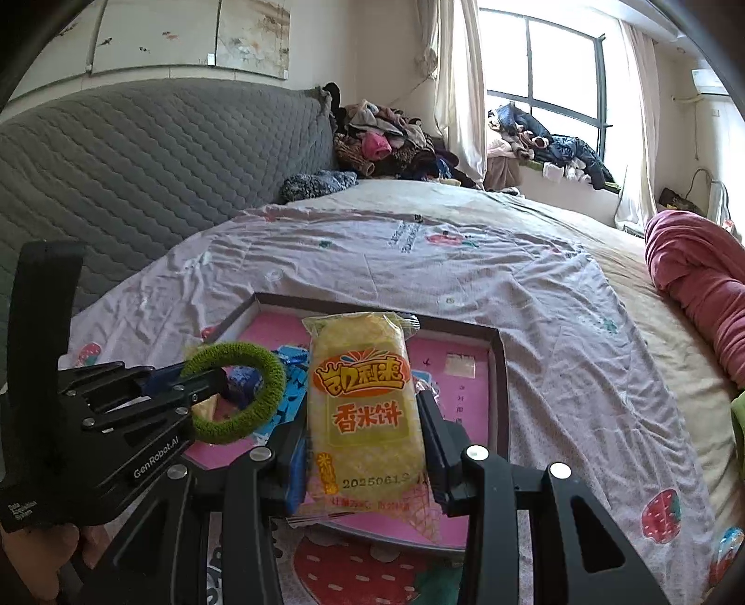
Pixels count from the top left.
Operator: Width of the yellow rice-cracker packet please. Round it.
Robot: I'd put it at 4 cm.
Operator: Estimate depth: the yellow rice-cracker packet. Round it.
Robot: 9 cm, roughly.
